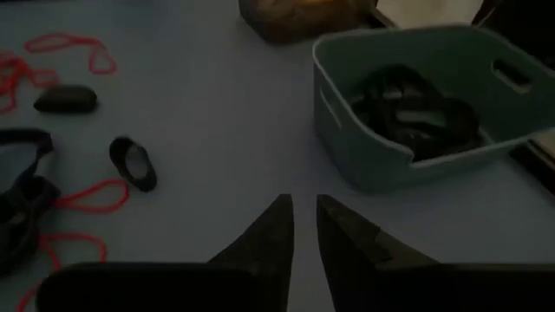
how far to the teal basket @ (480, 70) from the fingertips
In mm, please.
Approx. 303 mm.
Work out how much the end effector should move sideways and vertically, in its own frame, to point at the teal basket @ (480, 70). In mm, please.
206 mm right, 38 mm up.
